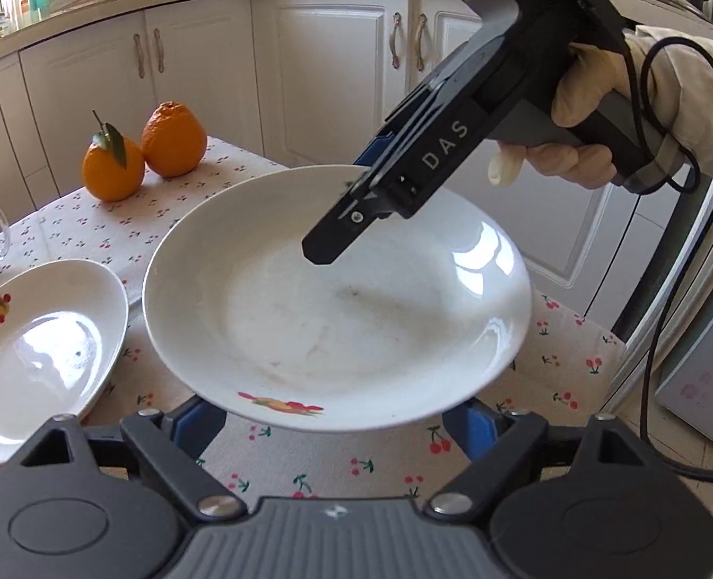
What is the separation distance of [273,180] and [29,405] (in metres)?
0.228

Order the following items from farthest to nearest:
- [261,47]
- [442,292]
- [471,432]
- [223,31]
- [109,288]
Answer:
[261,47]
[223,31]
[109,288]
[442,292]
[471,432]

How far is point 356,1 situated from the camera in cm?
79.4

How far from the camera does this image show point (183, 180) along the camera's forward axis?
1.400 ft

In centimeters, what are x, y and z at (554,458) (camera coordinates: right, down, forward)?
(5.0, 4.2, 8.4)

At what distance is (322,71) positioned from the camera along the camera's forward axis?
1008 millimetres

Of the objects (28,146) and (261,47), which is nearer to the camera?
(28,146)

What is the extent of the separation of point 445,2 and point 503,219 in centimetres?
52.2

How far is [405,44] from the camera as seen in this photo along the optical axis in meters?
0.789

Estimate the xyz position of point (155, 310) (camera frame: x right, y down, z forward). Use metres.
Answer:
(-0.080, 0.008, 0.143)

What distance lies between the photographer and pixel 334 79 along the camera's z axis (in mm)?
997

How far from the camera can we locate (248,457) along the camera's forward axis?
18.9 cm

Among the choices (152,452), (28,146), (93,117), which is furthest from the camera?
(93,117)

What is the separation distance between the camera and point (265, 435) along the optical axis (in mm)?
201

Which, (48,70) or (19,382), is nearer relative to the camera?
(19,382)

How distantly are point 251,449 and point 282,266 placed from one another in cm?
9.9

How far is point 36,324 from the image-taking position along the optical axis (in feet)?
0.792

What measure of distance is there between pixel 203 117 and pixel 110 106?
0.331 metres

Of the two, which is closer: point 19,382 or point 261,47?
point 19,382

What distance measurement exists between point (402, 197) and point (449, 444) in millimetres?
137

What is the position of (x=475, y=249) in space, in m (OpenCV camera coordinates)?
(0.061, -0.021, 0.197)

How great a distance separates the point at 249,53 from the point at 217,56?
125mm

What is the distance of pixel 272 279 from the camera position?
0.198 m
